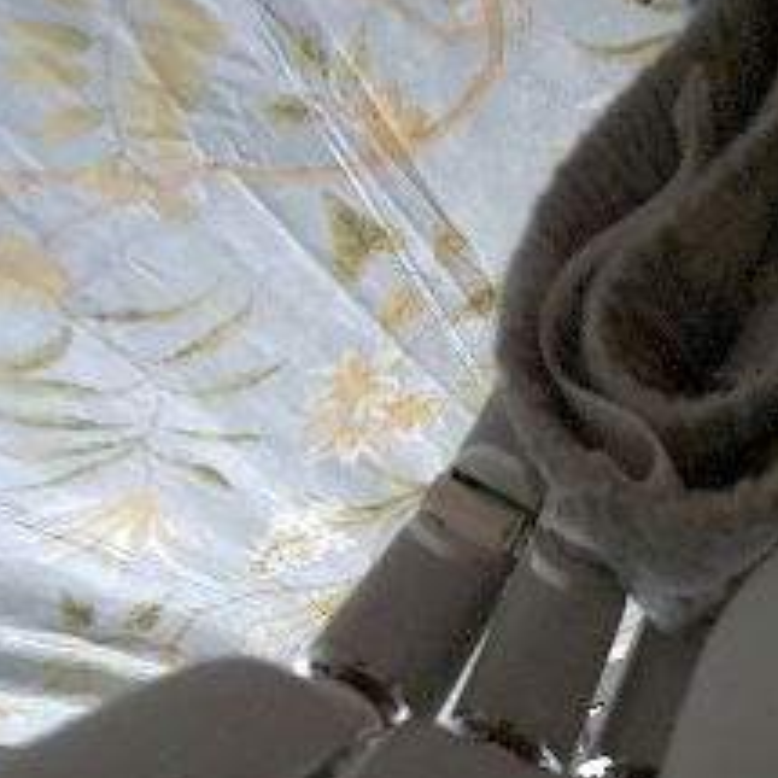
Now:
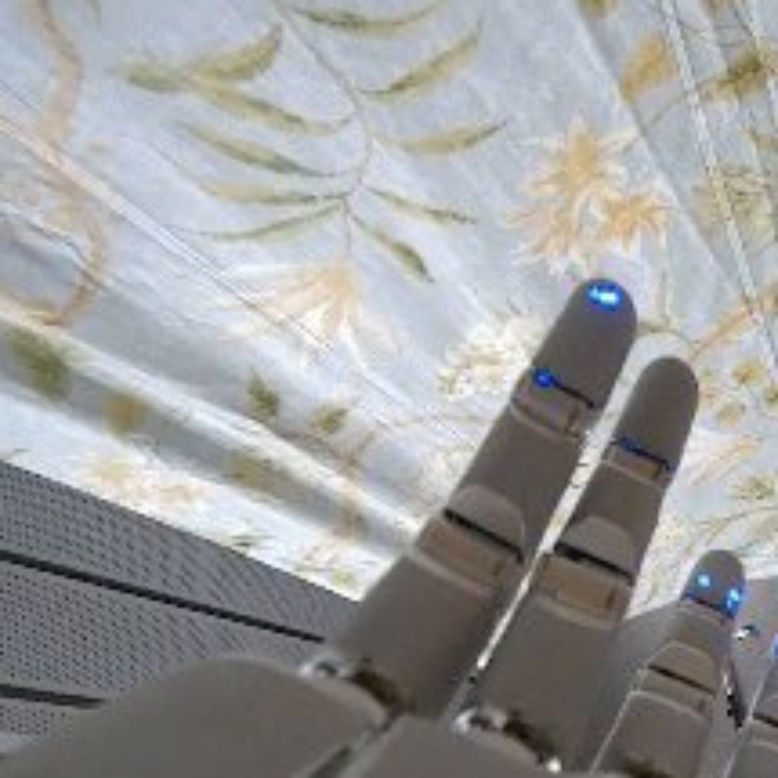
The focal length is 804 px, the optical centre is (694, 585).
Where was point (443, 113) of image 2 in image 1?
[227, 365]
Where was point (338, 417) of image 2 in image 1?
[153, 613]
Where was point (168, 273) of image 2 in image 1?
out of view
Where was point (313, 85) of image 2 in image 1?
[103, 363]
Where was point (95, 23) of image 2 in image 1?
out of view
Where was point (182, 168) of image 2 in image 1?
out of view
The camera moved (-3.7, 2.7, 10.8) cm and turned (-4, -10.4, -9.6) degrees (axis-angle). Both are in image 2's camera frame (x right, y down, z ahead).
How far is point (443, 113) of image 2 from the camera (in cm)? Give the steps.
Same point in image 1: (227, 365)
Lens distortion: small, but non-square pixels can throw off triangulation
Depth by eye ≈ 42.1 cm
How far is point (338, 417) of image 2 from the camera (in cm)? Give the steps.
Same point in image 1: (153, 613)
Lens distortion: small, but non-square pixels can throw off triangulation
Depth by eye ≈ 60.3 cm
